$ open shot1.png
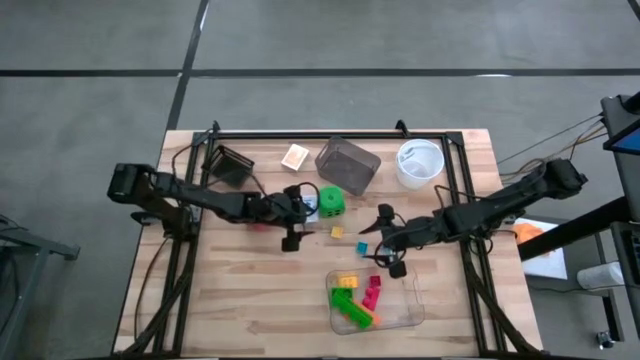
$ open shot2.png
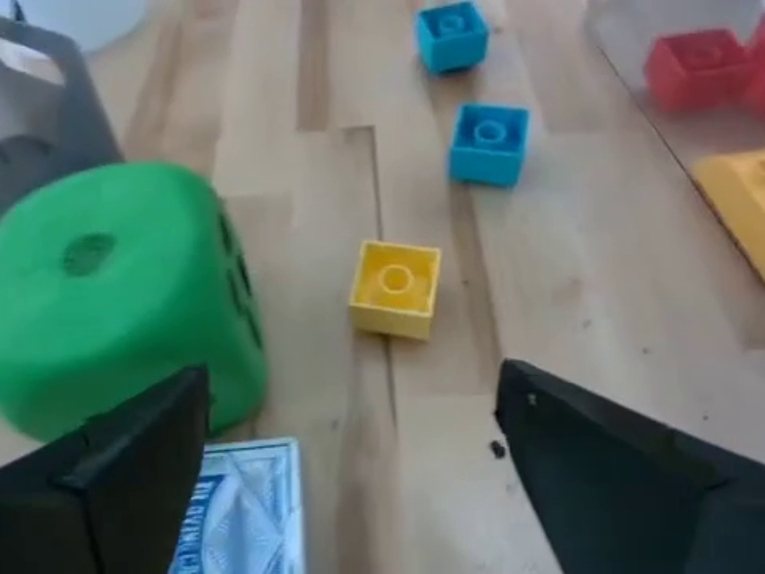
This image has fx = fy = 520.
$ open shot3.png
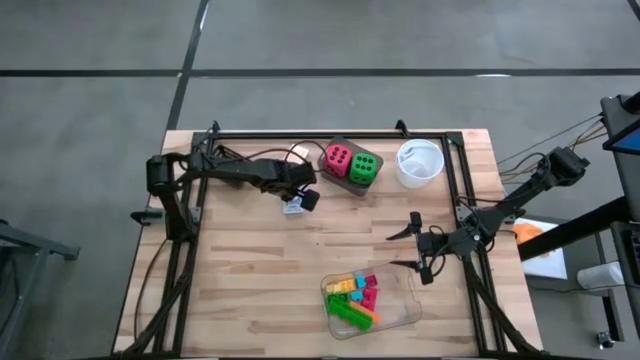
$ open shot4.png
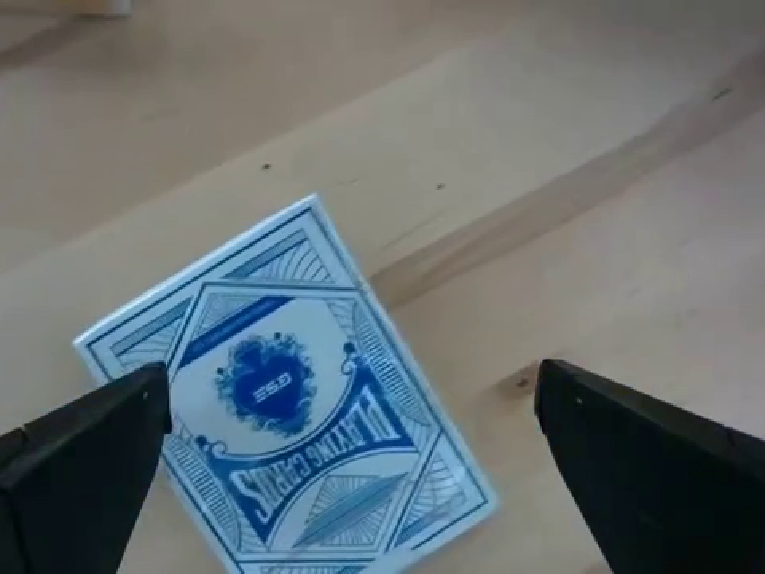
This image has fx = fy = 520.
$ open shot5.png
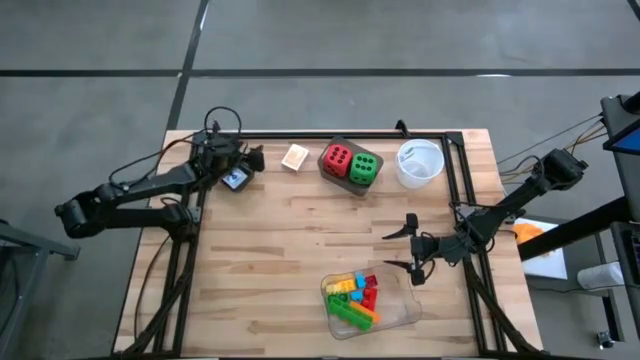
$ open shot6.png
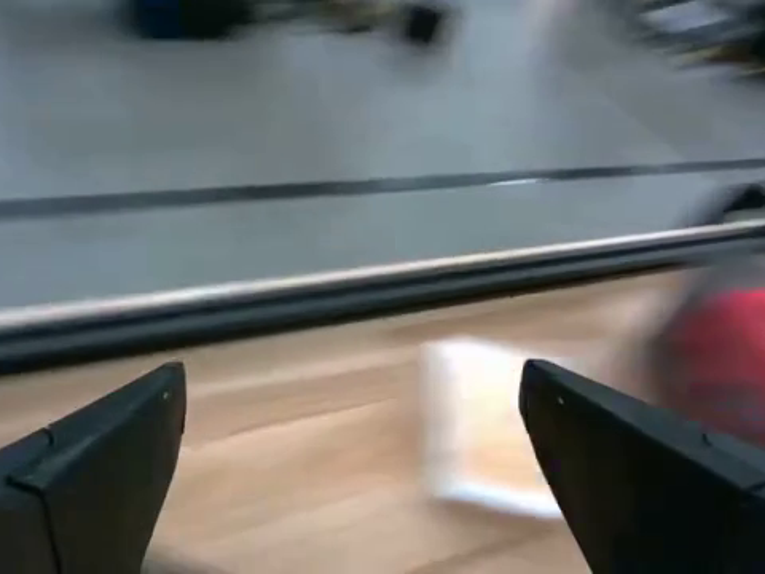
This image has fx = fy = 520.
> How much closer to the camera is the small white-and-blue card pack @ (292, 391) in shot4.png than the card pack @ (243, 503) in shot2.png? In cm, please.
4.3 centimetres
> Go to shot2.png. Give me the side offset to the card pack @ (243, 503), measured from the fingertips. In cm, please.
Left by 3.2 centimetres
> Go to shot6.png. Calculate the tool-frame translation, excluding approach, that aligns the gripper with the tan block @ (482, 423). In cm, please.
Right by 7.9 centimetres, down by 10.2 centimetres
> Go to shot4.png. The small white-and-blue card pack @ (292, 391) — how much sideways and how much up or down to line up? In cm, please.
Left by 1.5 centimetres, down by 0.9 centimetres
